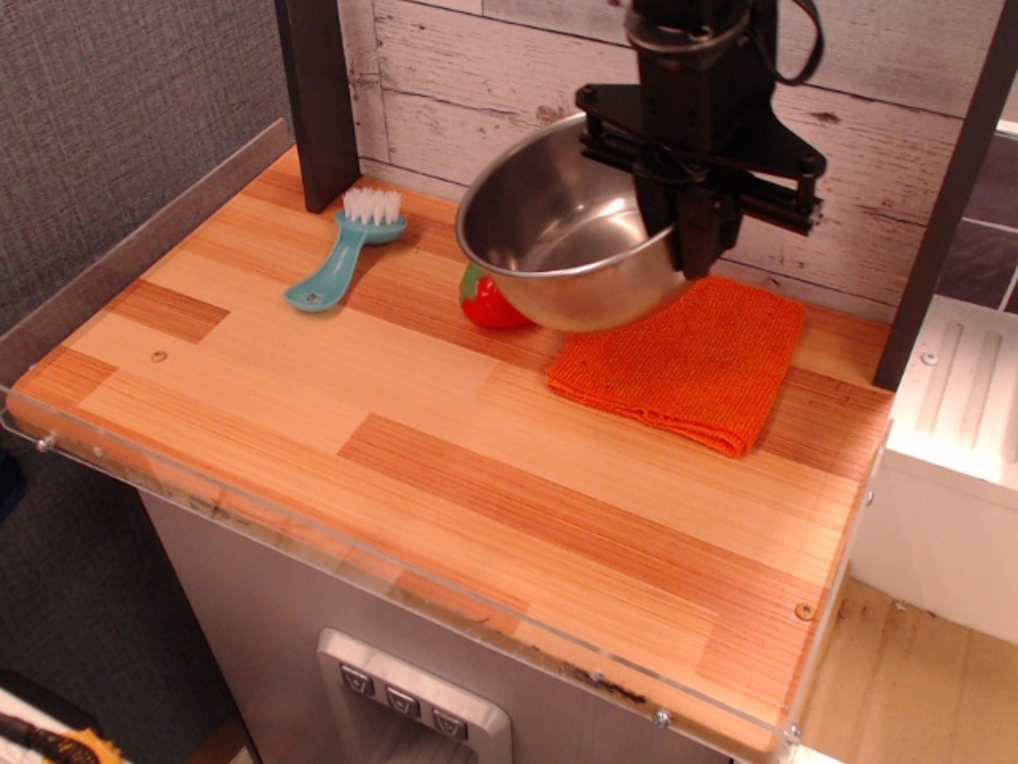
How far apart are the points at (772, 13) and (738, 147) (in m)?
0.05
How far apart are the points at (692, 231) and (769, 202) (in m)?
0.03
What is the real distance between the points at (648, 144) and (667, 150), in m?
0.02
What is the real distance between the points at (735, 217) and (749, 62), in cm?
6.7
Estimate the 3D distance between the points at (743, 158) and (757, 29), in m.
0.04
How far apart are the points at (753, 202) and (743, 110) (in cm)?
3.3
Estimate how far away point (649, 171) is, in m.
0.36
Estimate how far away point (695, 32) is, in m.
0.31
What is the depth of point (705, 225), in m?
0.36
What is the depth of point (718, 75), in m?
0.32
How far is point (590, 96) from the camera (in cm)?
37.5
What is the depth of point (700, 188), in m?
0.35
